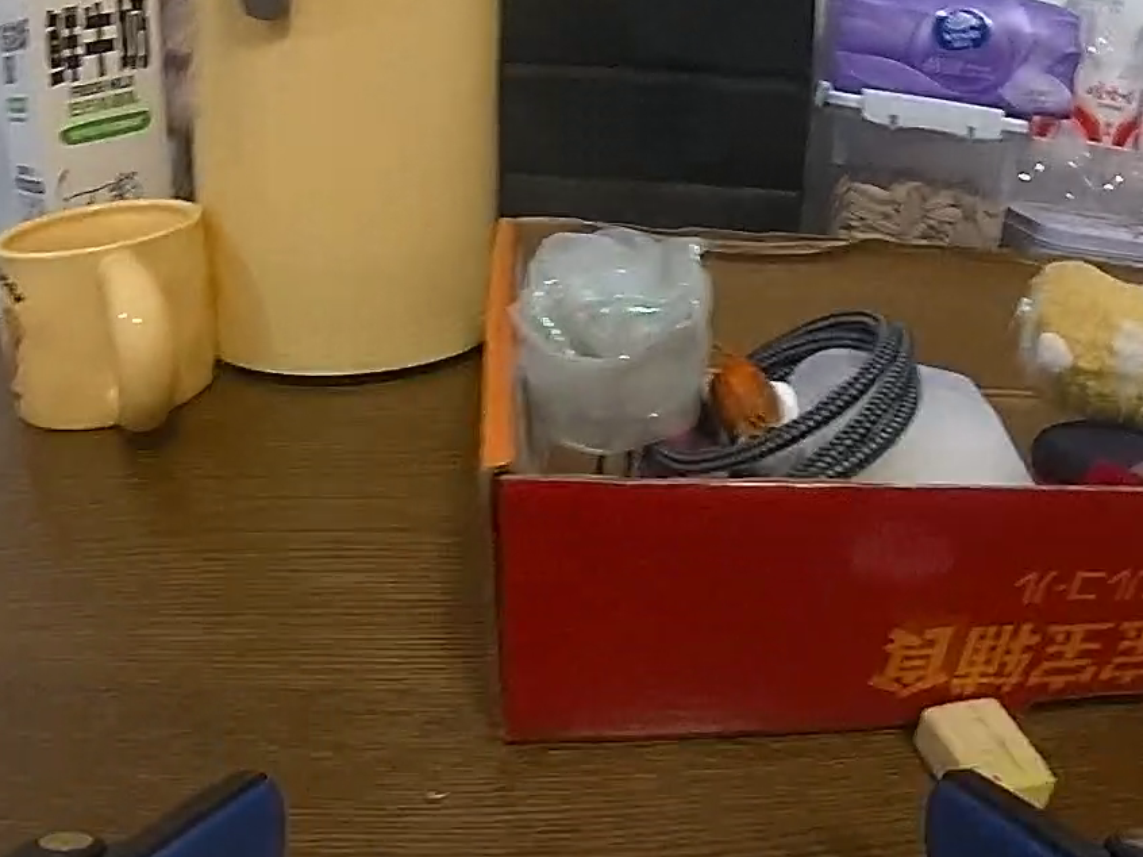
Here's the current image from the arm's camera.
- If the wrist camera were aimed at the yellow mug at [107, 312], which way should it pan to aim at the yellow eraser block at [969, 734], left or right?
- Right
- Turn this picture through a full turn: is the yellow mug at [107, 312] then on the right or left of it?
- Left
